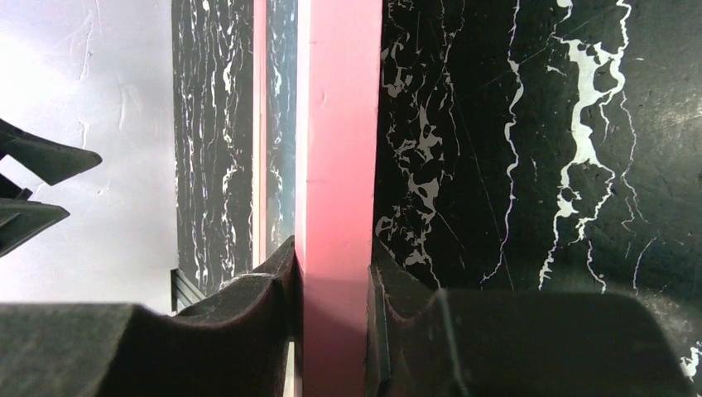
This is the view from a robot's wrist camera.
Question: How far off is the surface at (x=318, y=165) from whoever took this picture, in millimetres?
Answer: The distance between the lens and the surface at (x=318, y=165) is 98 millimetres.

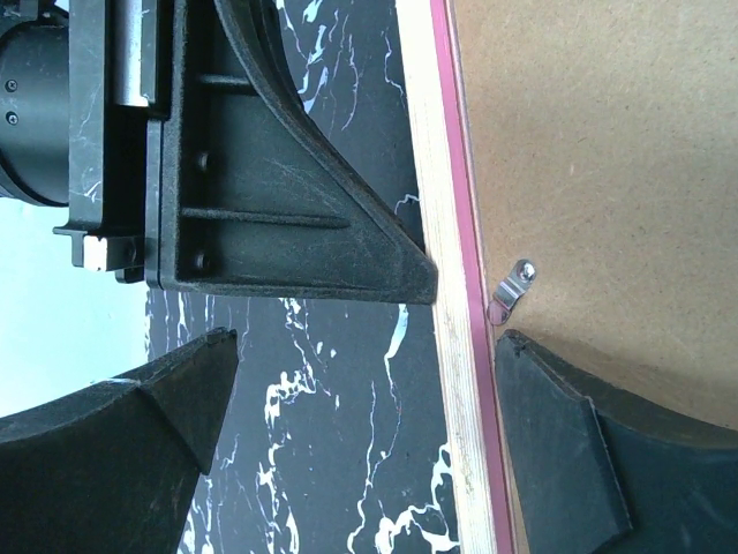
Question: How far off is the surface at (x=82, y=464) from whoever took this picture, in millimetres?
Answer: The distance between the lens and the surface at (x=82, y=464) is 75 millimetres.

